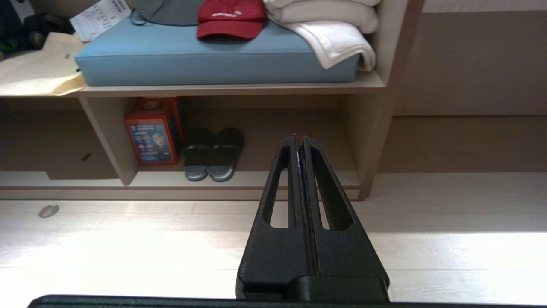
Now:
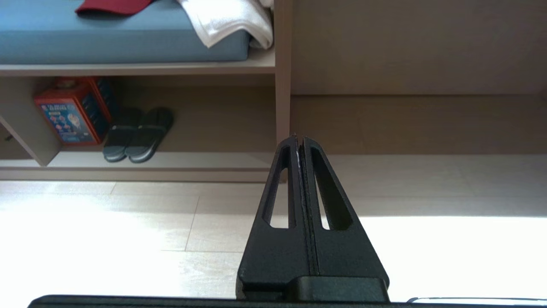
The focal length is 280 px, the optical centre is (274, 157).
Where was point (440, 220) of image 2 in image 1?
[530, 236]
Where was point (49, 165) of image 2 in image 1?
[132, 184]
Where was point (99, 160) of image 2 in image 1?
[180, 179]
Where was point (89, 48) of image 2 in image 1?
[208, 69]
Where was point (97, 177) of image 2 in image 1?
[176, 196]
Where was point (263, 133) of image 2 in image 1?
[337, 152]
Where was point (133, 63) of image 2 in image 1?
[246, 84]
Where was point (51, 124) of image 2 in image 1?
[135, 143]
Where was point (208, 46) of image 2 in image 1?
[326, 68]
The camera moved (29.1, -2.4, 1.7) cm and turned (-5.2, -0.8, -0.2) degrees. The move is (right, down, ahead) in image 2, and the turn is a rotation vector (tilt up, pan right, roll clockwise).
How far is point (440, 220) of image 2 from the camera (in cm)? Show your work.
Match in image 1: (530, 236)
Lens distortion: small
Without the rotation = (530, 236) rotated by (5.2, 0.8, 0.2) degrees = (531, 211)
Parallax in x = 531 - 440 = 91 px
Pixels from centre = 531 - 274 = 257 px
Depth = (focal length × move right - pixels from centre × move ahead) / parallax = (280 × 29.1 - 257 × 1.7) / 91 = (8148 - 436.9) / 91 = 7711.1 / 91 = 84.7 cm
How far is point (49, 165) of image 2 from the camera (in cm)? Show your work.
Match in image 1: (132, 184)
Lens distortion: small
Without the rotation = (132, 184) rotated by (5.2, 0.8, 0.2) degrees = (137, 158)
Parallax in x = 137 - 49 = 88 px
Pixels from centre = 137 - 274 = -137 px
Depth = (focal length × move right - pixels from centre × move ahead) / parallax = (280 × 29.1 - (-137) × 1.7) / 88 = (8148 - (-232.9)) / 88 = 8380.9 / 88 = 95.2 cm
